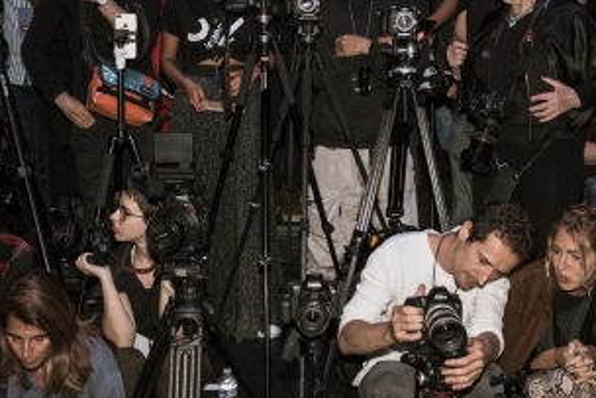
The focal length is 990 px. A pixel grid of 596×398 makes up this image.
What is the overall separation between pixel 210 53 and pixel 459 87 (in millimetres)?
1265

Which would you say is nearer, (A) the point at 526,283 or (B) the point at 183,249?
(B) the point at 183,249

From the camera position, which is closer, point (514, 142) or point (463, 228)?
point (463, 228)

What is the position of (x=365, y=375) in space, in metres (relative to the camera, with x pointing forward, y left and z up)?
(3.67, -0.25, -0.65)

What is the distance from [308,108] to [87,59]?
50.0 inches

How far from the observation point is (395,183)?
438 cm

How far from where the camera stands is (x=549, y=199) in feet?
13.6

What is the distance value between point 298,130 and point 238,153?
0.33 m

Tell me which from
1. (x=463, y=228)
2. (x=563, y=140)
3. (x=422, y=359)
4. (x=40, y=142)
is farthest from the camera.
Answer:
(x=40, y=142)

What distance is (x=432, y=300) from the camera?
9.47 feet

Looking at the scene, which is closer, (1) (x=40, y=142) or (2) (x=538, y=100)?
(2) (x=538, y=100)

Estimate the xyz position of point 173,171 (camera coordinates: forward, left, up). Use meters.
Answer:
(3.21, 0.40, 0.09)

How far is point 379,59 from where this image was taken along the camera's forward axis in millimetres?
4543

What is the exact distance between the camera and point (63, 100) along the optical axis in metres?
4.67

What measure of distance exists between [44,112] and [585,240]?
3090 millimetres

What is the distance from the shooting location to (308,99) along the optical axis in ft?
13.4

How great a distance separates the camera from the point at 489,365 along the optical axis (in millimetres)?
3566

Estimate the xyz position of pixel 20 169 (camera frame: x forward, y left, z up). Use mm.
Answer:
(4434, 1240, 133)

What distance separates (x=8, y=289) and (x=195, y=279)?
2.09ft

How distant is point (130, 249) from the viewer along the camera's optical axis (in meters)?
4.09

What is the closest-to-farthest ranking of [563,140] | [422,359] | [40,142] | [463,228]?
[422,359] < [463,228] < [563,140] < [40,142]

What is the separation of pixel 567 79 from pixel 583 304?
0.96m

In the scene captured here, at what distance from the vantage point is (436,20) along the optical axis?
16.3ft
